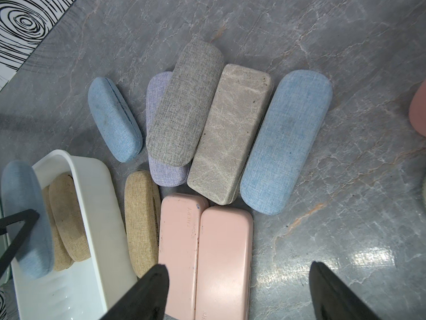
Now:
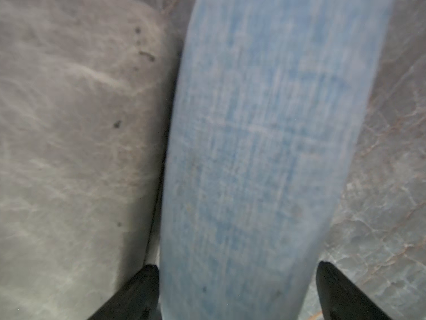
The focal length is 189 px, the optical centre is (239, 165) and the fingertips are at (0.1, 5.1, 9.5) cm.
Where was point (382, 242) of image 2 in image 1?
[346, 170]
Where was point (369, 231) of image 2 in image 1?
[339, 164]
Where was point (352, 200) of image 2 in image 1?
[331, 147]
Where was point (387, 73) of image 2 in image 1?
[345, 96]
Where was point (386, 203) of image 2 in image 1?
[347, 150]
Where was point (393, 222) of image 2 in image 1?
[351, 160]
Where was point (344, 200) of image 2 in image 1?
[327, 147]
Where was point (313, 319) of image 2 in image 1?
[310, 213]
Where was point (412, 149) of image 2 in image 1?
[357, 126]
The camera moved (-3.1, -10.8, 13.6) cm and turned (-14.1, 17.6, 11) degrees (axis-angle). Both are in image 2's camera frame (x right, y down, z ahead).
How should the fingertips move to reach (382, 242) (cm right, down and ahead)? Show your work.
Same point in image 1: (346, 170)
Lens distortion: small
Without the rotation = (346, 170) rotated by (14.1, -17.6, -11) degrees = (276, 111)
Shift in y = 111 - 242 = -131 px
Pixels from centre = 111 - 165 = -54 px
Depth = (focal length * move down - pixels from centre * move ahead) / shift = (189 * (-10.8) - (-54) * 13.6) / (-131) = (-2041.2 - (-734.4)) / (-131) = -1306.8 / (-131) = 10.0 cm
Right of the camera ~ 7.6 cm
Down from the camera ~ 3.8 cm
From the fingertips = (right, down, depth) - fingertips = (7.6, 3.8, 10.0) - (0.1, 5.1, 9.5) = (7.5, -1.3, 0.5) cm
Is that point where the fingertips would close? no
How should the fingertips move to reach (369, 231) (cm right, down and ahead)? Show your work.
Same point in image 1: (339, 164)
Lens distortion: small
Without the rotation = (339, 164) rotated by (14.1, -17.6, -11) degrees = (270, 106)
Shift in y = 106 - 231 = -125 px
Pixels from centre = 106 - 165 = -59 px
Depth = (focal length * move down - pixels from centre * move ahead) / shift = (189 * (-10.8) - (-59) * 13.6) / (-125) = (-2041.2 - (-802.4)) / (-125) = -1238.8 / (-125) = 9.9 cm
Right of the camera ~ 6.9 cm
Down from the camera ~ 3.2 cm
From the fingertips = (right, down, depth) - fingertips = (6.9, 3.2, 9.9) - (0.1, 5.1, 9.5) = (6.8, -1.9, 0.4) cm
Is that point where the fingertips would close? no
